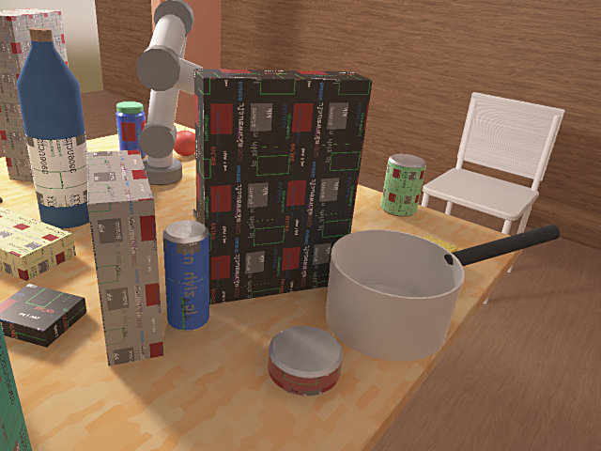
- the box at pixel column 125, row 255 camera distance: 494 millimeters
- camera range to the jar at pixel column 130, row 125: 1096 millimeters
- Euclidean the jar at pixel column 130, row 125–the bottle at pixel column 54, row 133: 357 millimeters
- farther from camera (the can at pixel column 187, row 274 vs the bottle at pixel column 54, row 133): the bottle
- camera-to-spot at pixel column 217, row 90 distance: 537 millimeters
